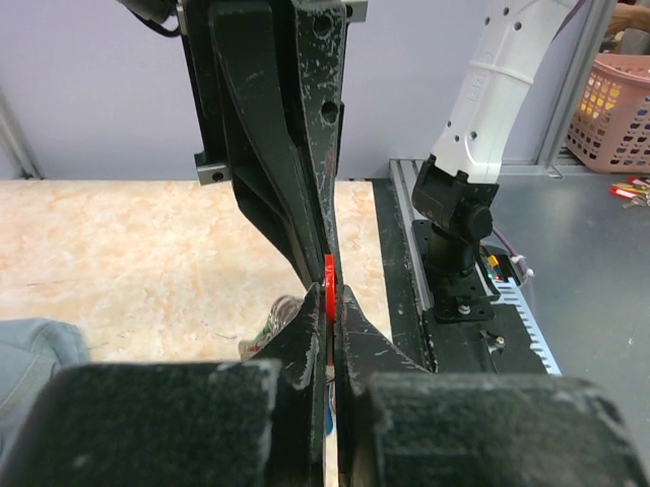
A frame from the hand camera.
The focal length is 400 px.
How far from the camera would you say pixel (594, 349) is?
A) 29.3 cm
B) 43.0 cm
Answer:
B
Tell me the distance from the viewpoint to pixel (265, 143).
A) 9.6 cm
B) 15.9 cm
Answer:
B
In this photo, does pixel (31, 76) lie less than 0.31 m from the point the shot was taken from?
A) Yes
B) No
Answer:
B
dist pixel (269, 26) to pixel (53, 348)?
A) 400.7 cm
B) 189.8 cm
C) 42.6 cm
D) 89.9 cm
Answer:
C
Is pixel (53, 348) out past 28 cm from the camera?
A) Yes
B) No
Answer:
A
